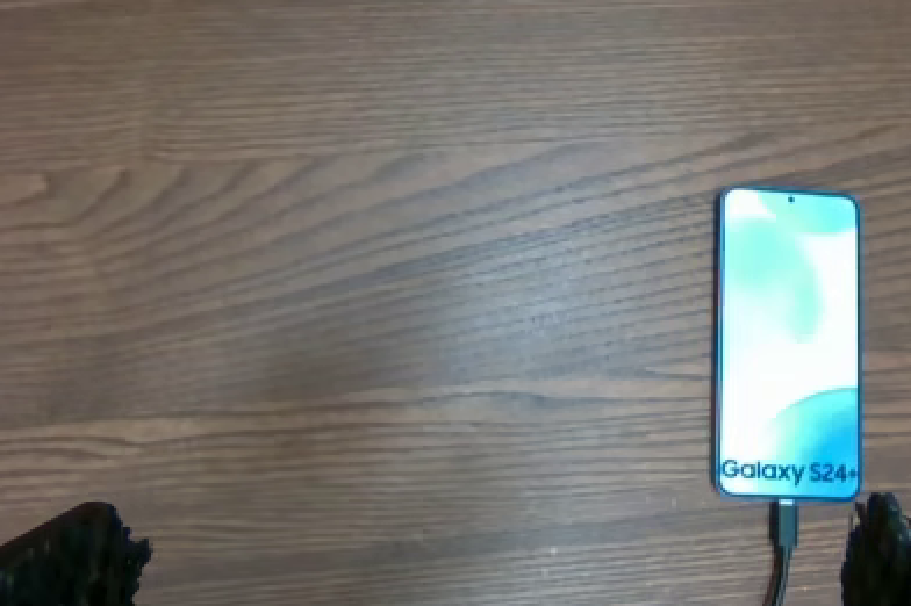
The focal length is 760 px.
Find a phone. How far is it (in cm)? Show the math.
Position in the image: (788, 370)
Opposite edges: (787, 497), (792, 191)
Size in the image = √((792 - 787)² + (497 - 191)²) = 306 px
Real size ≈ 15.6 cm
Depth = focal length × real size / size in the image = 760 × 15.6 / 306 = 38.7 cm
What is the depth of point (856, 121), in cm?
41.3
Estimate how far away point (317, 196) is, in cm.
38.2
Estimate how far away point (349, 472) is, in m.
0.36
